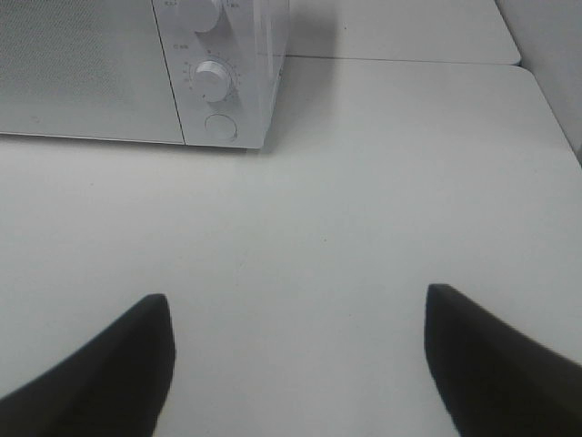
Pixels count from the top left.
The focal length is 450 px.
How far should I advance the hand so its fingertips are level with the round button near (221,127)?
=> Around 40.2cm
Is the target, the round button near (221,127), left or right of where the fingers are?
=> Left
